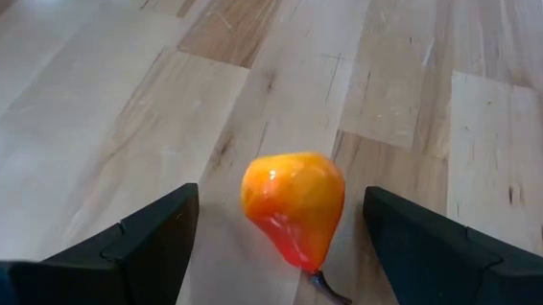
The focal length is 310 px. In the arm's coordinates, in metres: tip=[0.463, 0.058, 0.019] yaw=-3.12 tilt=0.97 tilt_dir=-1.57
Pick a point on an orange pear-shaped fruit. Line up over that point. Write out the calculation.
Orange pear-shaped fruit: pixel (294, 181)
Spot straight below the gripper: (283, 205)
Offset right in the picture ≈ 0.000 m
Offset up in the picture ≈ -0.005 m, ignoring height (the point only appears above the landing spot because of the viewpoint)
Picture right, in the arm's axes = (cos(yaw), sin(yaw)) = (cos(-3.12), sin(-3.12)) = (-1.000, -0.022)
Picture up, in the arm's axes = (-sin(yaw), cos(yaw)) = (0.022, -1.000)
Move = offset right × picture right + offset up × picture up = 0.000 × (-1.000, -0.022) + (-0.005) × (0.022, -1.000) = (0.000, 0.005) m
Goal = tip + move = (0.463, 0.058) + (0.000, 0.005) = (0.463, 0.063) m
Distance to move = √(0.000² + 0.005²) = 0.005 m
Lined up before the move (within 0.02 m)? 0.005 < 0.02, so yes
